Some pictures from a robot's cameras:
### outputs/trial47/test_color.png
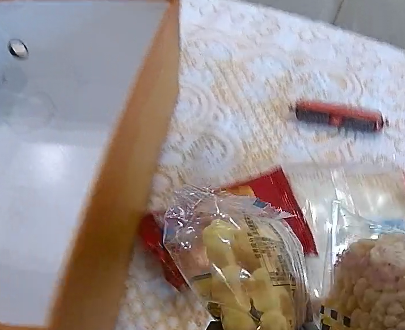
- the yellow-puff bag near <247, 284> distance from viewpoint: 12.8 cm
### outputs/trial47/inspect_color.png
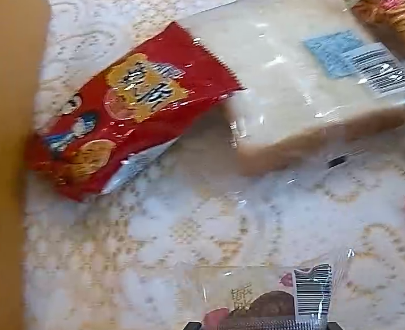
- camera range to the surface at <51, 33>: 32.9 cm
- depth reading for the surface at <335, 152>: 21.3 cm
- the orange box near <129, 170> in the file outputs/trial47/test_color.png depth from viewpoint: 27.8 cm
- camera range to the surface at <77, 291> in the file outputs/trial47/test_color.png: 20.1 cm
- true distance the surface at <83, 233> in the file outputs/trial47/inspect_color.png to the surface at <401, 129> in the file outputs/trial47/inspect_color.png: 19.1 cm
